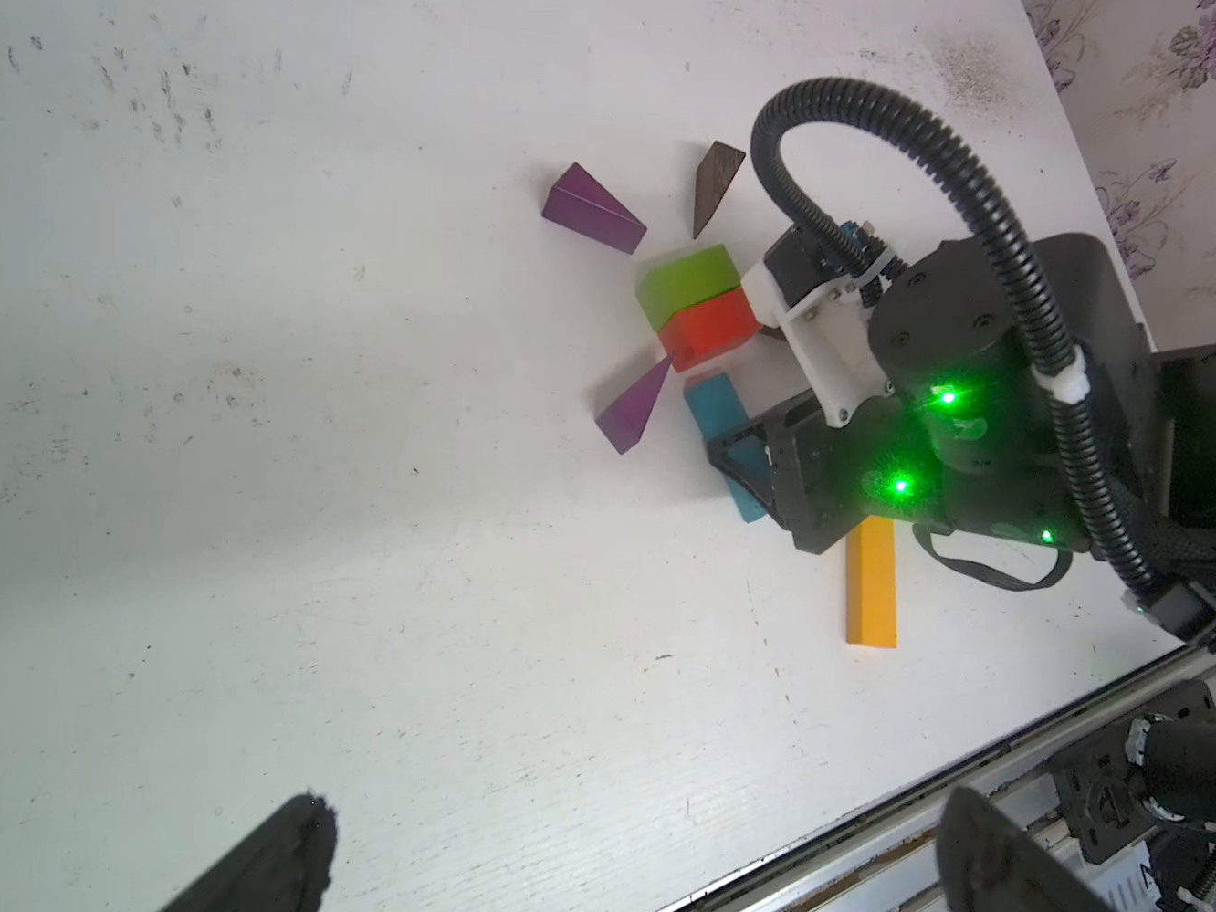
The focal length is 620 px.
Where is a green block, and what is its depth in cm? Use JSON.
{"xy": [691, 280], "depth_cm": 39.4}
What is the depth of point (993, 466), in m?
0.208
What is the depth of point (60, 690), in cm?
25.8
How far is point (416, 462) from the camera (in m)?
0.333
